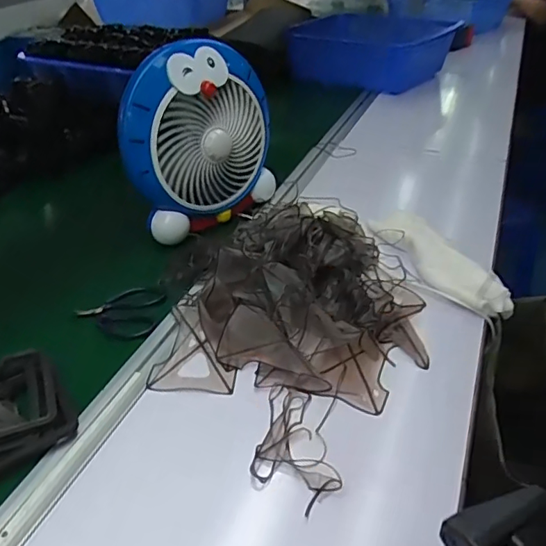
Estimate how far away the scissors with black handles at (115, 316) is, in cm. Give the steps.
Edges: (78, 318), (156, 288)
True size ~ 10.0 cm
Size in the image = sqrt((156 - 78)**2 + (318 - 288)**2) = 84 px
Focal length ~ 520 px
Depth = focal length * true size / size in the image = 520 * 10.0 / 84 = 61.9 cm
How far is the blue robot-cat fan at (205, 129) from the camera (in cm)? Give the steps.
Edges: (178, 40), (178, 243)
True size ~ 28.3 cm
Size in the image = 243 - 40 = 203 px
Depth = focal length * true size / size in the image = 520 * 28.3 / 203 = 72.5 cm
